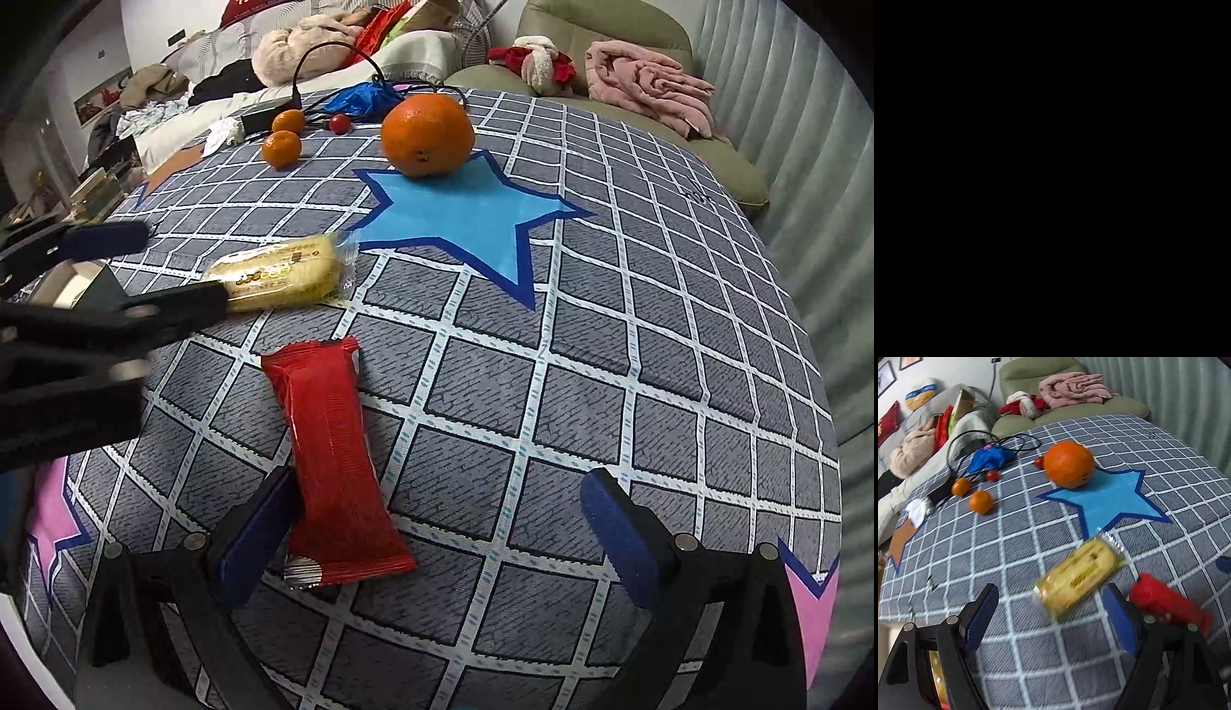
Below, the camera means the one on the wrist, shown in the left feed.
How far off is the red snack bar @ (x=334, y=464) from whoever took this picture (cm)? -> I'd say 9.9 centimetres.
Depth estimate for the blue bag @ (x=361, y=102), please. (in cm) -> Roughly 26.4 centimetres from the viewpoint.
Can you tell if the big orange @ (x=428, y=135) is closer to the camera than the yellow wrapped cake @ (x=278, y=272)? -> No
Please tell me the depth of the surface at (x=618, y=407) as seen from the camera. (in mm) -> Roughly 124 millimetres.
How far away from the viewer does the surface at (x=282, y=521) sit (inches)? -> Approximately 3.4 inches.
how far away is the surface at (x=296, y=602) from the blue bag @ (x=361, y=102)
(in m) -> Looks like 0.408 metres.
